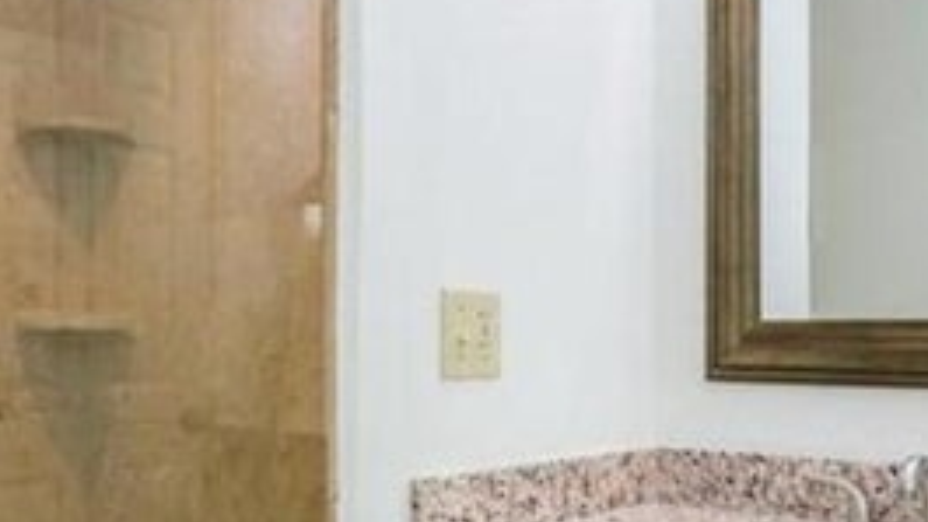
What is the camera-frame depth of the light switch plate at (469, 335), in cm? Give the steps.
Opposite edges: (469, 289), (469, 382)
Actual size across the line of sight ≈ 12.1 cm
Size in pixels = 382 - 289 = 93 px
Focal length ≈ 1150 px
Depth = focal length × actual size / size in pixels = 1150 × 12.1 / 93 = 149.6 cm
